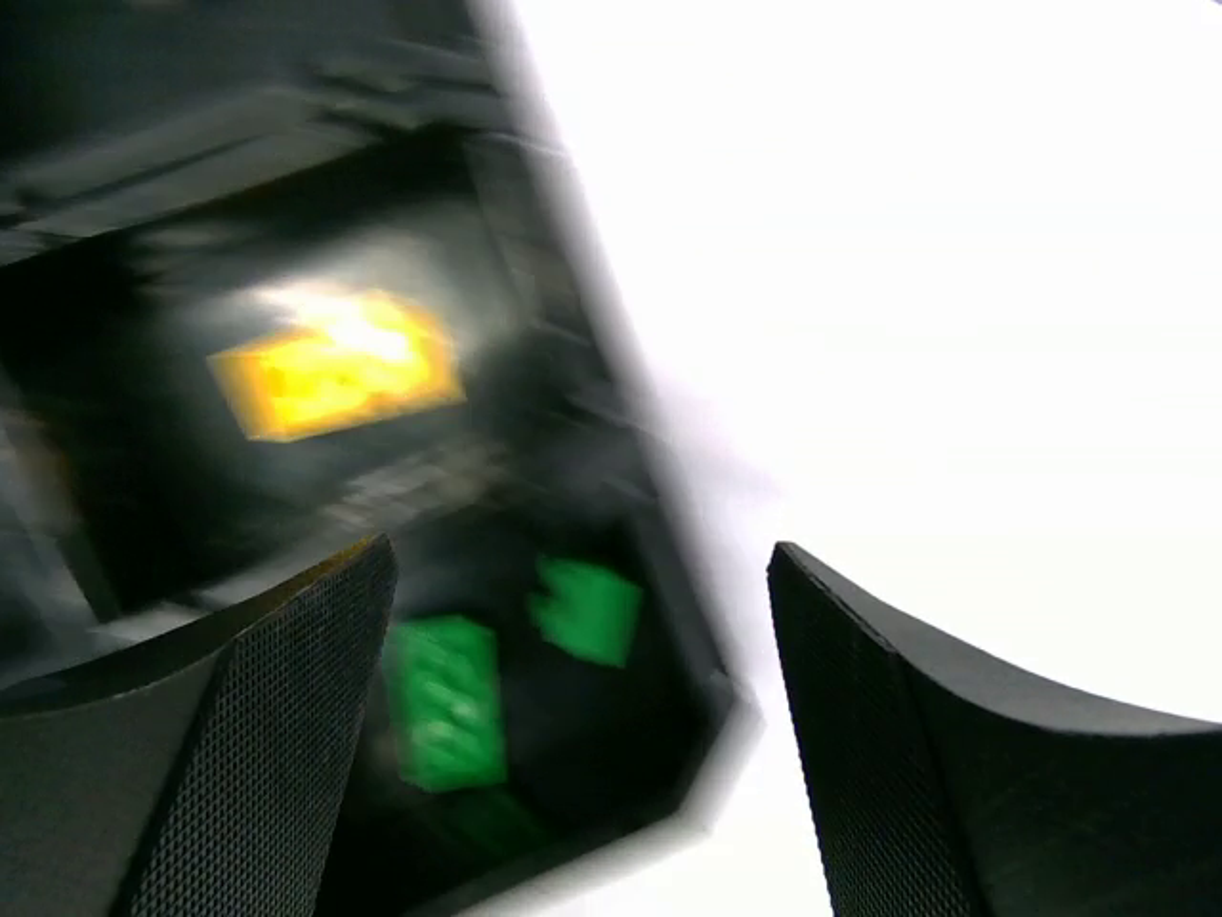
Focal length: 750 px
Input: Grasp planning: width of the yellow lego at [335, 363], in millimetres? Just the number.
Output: 50
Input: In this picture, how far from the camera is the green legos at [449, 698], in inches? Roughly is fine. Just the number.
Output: 11
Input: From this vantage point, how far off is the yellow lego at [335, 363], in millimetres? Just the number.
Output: 276
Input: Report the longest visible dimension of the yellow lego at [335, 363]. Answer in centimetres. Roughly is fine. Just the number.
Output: 9
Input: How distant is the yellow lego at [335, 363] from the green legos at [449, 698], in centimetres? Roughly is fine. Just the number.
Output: 14
